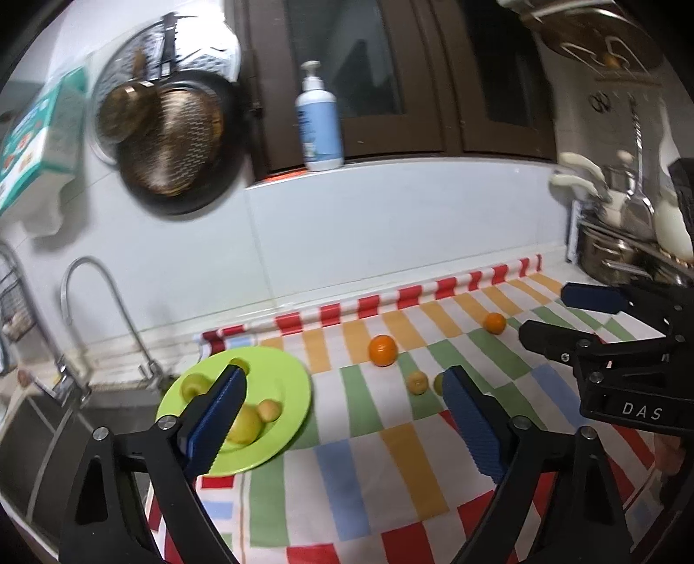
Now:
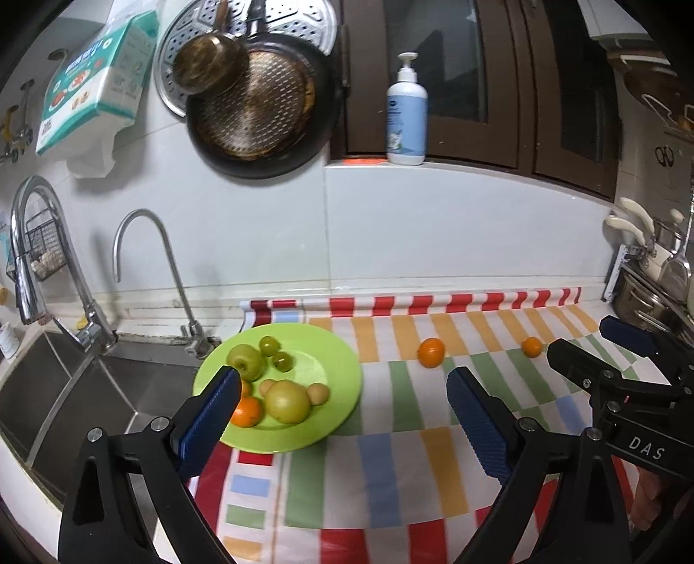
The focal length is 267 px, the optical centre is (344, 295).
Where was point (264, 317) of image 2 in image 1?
[218, 347]
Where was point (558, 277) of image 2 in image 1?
[513, 249]
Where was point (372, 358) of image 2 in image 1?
[324, 367]
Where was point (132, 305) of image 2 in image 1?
[99, 356]
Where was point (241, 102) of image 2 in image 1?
[159, 142]
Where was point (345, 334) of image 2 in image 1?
[295, 349]
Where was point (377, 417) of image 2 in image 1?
[333, 425]
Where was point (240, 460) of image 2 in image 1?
[203, 486]
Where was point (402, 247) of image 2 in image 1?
[337, 253]
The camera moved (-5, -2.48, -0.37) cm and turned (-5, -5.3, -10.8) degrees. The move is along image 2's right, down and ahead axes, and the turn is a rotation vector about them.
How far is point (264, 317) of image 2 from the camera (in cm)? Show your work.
In image 1: (218, 347)
Lens distortion: too large to triangulate
Estimated depth ≈ 46.1 cm
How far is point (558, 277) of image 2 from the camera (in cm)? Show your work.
In image 1: (513, 249)
Lens distortion: too large to triangulate
Estimated depth ≈ 45.2 cm
